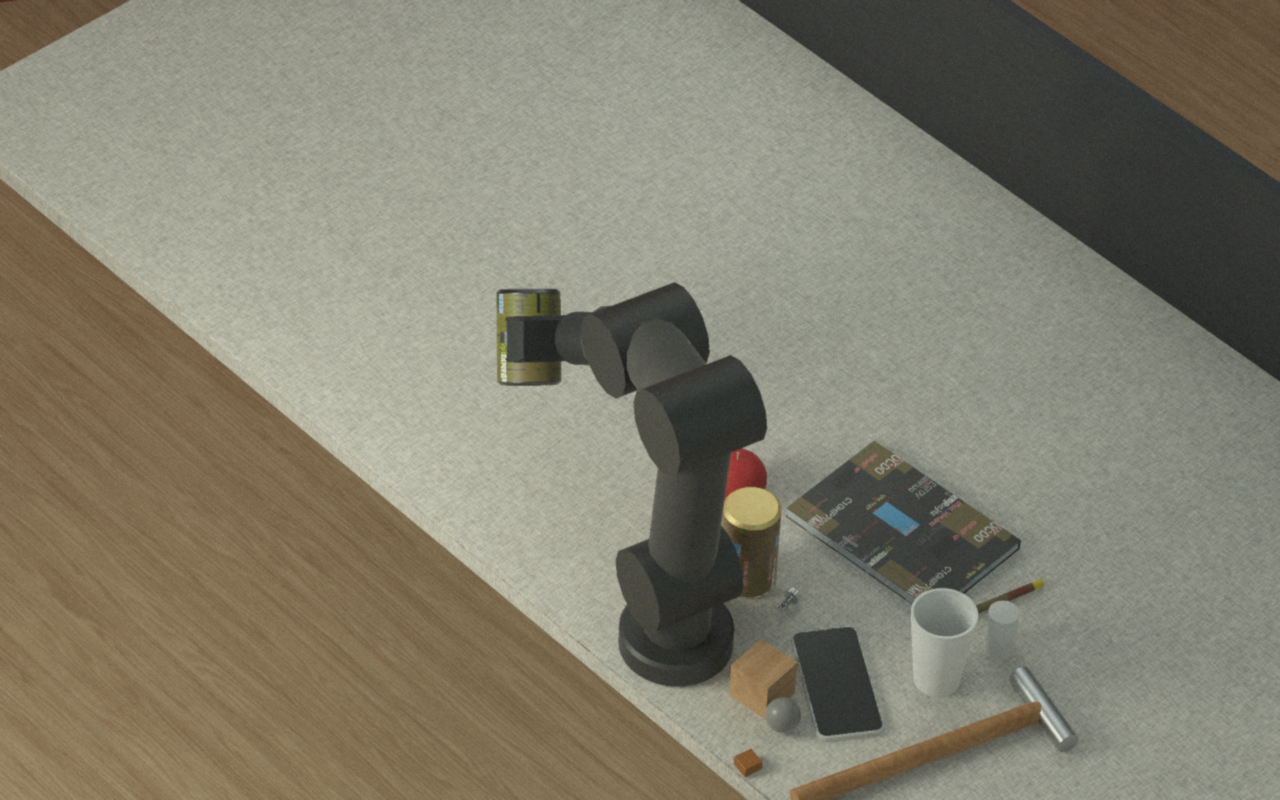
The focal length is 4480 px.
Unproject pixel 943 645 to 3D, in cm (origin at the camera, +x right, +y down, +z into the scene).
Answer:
(33.5, 27.1, 494.1)

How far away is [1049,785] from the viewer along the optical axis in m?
4.93

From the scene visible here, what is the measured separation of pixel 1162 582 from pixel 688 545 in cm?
61.5

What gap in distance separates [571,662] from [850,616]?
47.19 inches

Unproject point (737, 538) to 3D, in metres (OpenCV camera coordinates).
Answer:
(0.110, 0.156, 5.044)

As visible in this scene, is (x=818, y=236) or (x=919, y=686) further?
(x=818, y=236)

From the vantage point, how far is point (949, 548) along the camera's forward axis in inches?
203.03

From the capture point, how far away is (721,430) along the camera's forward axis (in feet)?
15.50

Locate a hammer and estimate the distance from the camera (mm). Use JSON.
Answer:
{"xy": [953, 742], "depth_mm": 4942}

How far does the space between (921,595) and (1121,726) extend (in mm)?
269

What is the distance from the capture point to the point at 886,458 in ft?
17.24

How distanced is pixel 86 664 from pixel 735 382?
175.8 cm

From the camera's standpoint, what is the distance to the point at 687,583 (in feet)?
16.16

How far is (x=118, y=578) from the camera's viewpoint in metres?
6.33

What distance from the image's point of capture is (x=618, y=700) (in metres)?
6.20

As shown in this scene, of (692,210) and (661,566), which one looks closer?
(661,566)

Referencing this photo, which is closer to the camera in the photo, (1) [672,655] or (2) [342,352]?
(1) [672,655]

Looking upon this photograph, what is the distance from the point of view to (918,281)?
18.006 feet

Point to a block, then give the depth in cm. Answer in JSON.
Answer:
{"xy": [762, 677], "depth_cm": 496.1}
